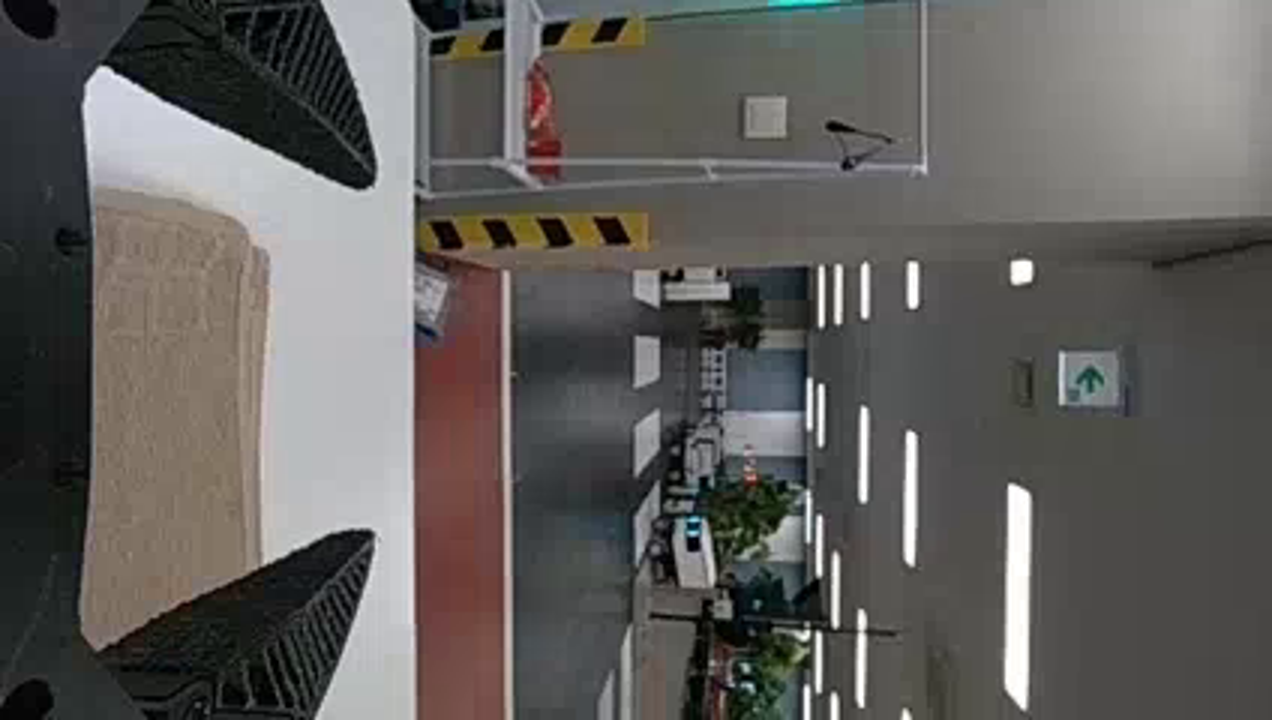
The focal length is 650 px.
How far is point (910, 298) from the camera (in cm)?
606.5
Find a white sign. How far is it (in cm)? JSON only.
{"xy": [1087, 367], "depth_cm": 267.5}
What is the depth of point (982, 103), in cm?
185.1
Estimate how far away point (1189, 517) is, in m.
2.314
